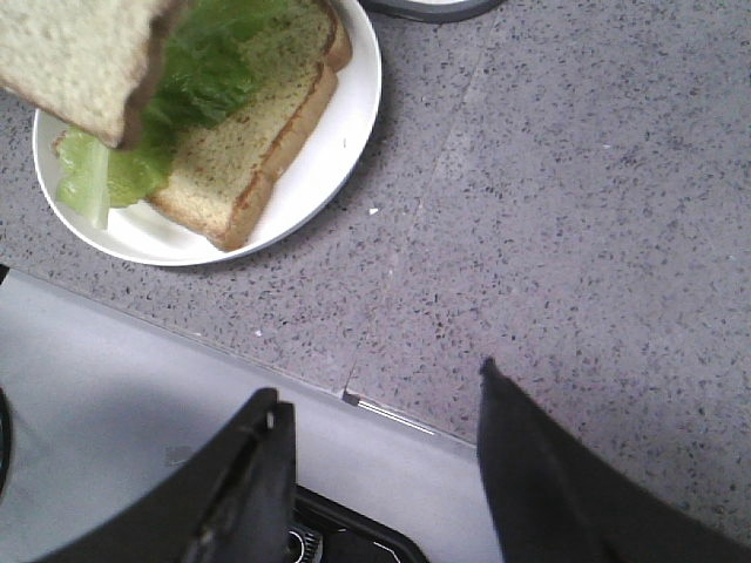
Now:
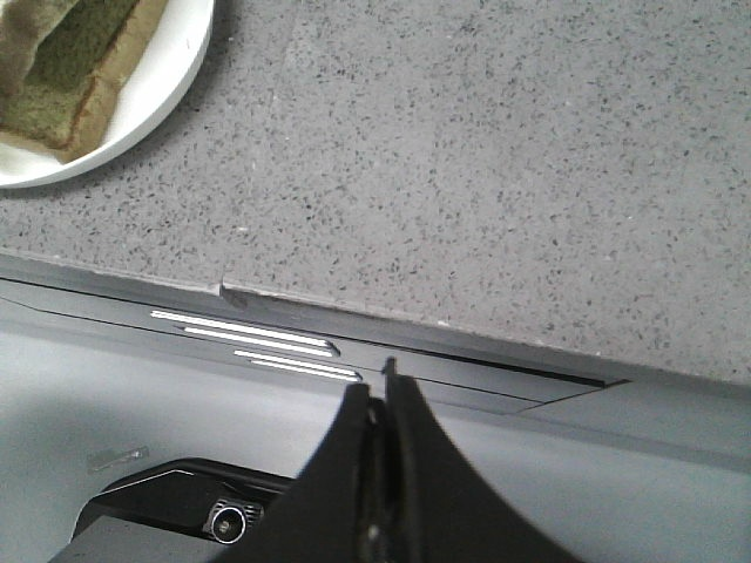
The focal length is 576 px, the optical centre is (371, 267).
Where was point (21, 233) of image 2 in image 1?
[169, 306]
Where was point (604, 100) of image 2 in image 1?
out of view
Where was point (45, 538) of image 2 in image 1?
hidden
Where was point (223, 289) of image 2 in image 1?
[346, 394]
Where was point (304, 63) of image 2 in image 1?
[453, 176]
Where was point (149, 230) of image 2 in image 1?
[285, 322]
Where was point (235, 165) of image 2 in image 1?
[373, 270]
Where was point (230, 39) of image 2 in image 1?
[384, 141]
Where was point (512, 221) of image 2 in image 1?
[655, 378]
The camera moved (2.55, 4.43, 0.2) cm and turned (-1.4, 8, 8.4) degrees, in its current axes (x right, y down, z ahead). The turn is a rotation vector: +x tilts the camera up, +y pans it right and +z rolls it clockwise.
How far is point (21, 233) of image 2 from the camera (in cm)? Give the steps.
Match in image 1: (169, 306)
Lens distortion: small
Corrected for the turn = (169, 306) rotated by (1.4, -8, -8.4) degrees = (82, 331)
Disparity in y = 331 - 233 = 98 px
Pixels from centre = 331 - 267 = 64 px
Depth = (focal length × move down - pixels from centre × move ahead) / disparity = (576 × 4.43 - 64 × 0.2) / 98 = (2551.68 - 12.8) / 98 = 2538.88 / 98 = 25.9 cm
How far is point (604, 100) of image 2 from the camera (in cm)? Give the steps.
Match in image 1: out of view, so can't triangulate
Depth ≈ 26.2 cm
